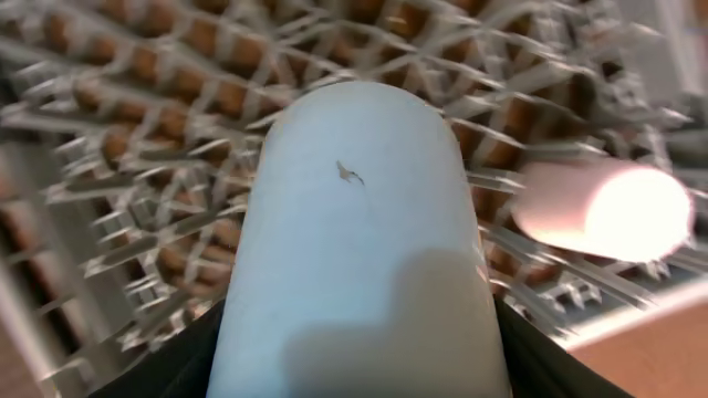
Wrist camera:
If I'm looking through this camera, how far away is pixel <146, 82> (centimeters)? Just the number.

29.6

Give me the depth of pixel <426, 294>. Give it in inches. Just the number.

2.7

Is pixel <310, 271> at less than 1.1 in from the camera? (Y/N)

N

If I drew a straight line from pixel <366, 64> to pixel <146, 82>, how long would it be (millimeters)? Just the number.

183

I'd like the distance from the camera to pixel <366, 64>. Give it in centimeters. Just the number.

28.7

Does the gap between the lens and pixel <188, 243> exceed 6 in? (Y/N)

Y

